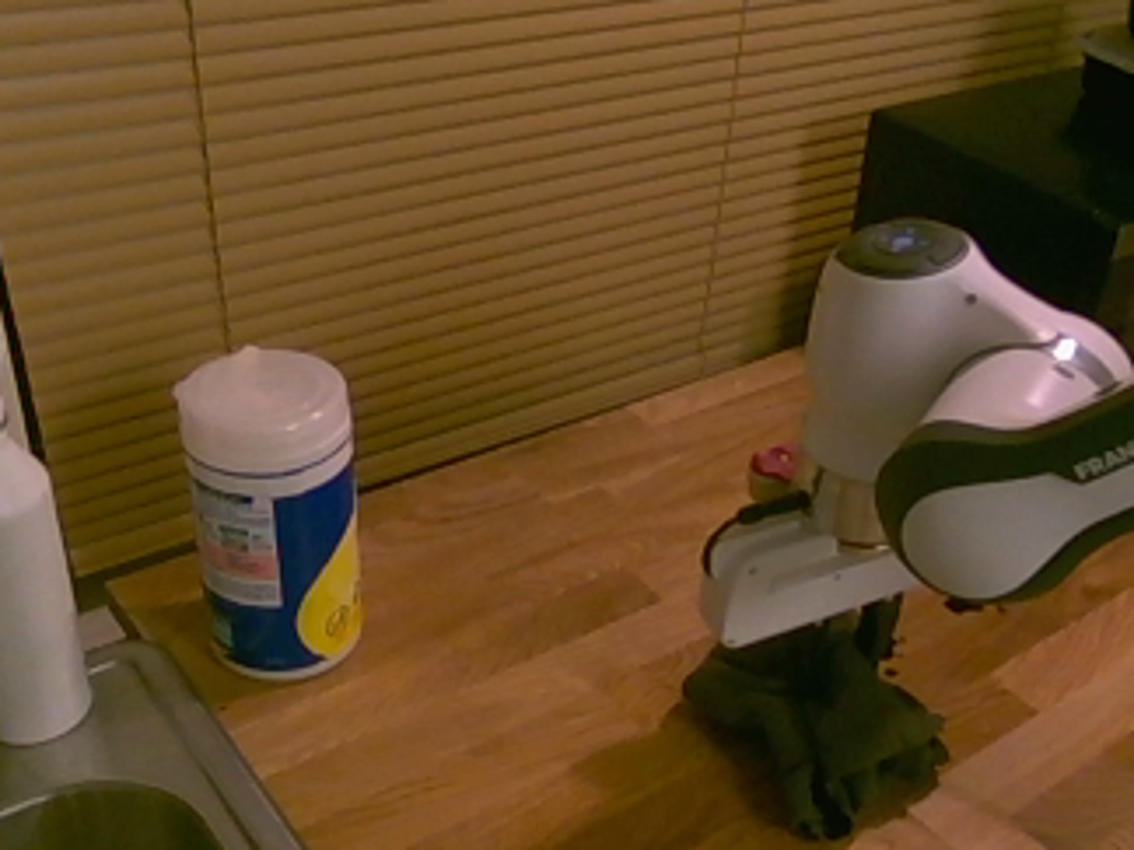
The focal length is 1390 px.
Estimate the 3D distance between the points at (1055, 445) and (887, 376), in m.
0.131
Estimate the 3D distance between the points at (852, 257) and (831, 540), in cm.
18.1
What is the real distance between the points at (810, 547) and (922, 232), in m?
0.198
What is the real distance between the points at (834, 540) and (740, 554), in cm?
5.9
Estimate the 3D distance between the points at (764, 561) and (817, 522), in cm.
4.0
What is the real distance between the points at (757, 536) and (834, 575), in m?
0.065
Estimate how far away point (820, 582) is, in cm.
84.8
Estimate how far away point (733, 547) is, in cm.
81.7
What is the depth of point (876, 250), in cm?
73.0
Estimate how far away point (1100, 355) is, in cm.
71.7
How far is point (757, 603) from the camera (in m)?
0.835
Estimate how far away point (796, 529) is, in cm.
82.0
